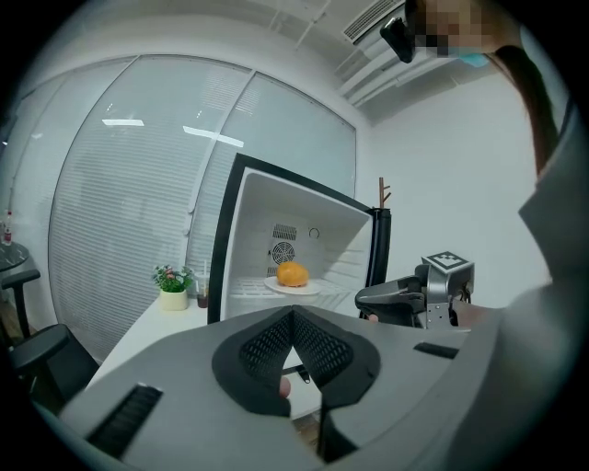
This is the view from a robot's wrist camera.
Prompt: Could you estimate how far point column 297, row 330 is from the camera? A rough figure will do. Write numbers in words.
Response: four inches

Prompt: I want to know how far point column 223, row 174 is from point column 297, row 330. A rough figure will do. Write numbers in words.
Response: thirty inches

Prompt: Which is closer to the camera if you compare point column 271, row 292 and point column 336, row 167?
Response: point column 271, row 292

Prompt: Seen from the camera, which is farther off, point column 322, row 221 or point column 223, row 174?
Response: point column 223, row 174

